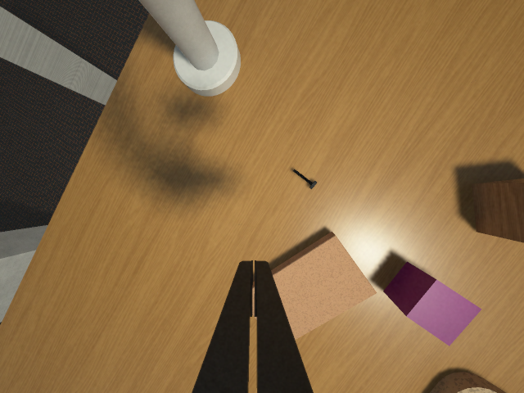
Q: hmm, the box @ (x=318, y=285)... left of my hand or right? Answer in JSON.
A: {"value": "right"}
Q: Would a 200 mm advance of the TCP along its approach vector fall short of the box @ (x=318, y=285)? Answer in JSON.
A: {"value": false}
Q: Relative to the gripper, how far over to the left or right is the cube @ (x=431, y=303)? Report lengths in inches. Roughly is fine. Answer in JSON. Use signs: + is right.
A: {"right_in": 7}
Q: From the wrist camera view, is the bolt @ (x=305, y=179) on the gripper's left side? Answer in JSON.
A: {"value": false}
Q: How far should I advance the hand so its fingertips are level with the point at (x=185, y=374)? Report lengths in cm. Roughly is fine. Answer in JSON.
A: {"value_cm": 9}
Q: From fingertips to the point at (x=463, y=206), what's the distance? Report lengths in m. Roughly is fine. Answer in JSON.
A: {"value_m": 0.28}
